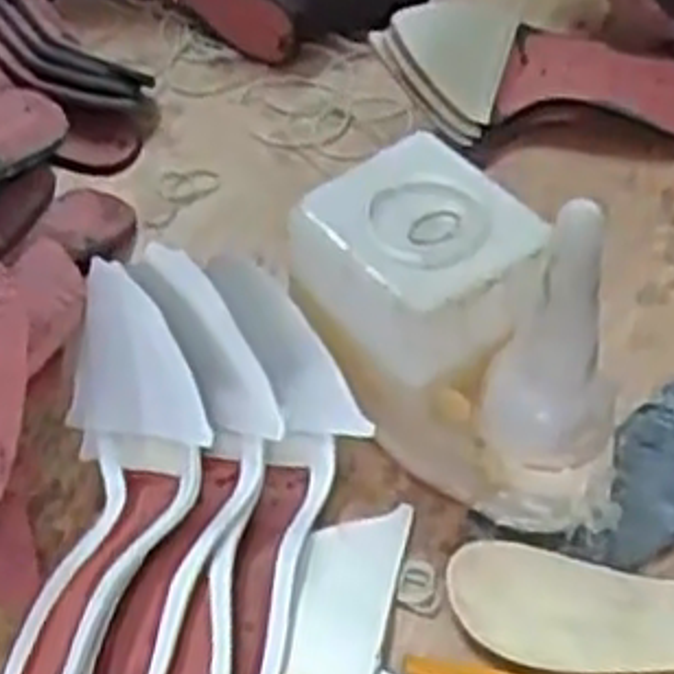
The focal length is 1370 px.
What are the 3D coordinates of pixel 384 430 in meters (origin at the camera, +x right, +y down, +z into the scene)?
(0.026, 0.052, 0.769)

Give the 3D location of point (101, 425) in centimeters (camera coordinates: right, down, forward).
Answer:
(-13.1, 4.9, 75.4)

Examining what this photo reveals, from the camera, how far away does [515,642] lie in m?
0.689

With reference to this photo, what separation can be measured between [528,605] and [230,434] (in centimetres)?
17.9

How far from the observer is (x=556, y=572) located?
718 millimetres

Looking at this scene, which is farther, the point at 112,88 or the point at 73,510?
the point at 112,88

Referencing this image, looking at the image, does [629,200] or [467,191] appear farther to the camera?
[629,200]

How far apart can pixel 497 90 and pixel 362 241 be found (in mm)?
267

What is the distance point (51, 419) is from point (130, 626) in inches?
5.76

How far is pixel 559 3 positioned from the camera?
43.08 inches

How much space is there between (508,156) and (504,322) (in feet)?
0.818

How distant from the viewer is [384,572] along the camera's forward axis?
2.389ft

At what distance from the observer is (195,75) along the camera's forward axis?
1.017 m

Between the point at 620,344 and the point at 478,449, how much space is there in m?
0.163

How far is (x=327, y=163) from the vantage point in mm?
941

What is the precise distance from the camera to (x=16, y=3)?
981 millimetres

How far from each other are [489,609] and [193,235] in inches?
13.24

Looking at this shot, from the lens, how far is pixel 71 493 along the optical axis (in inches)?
30.50

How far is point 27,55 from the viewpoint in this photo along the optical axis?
97.2 centimetres

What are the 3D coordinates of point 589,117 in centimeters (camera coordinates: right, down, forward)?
(16.9, -14.7, 94.8)
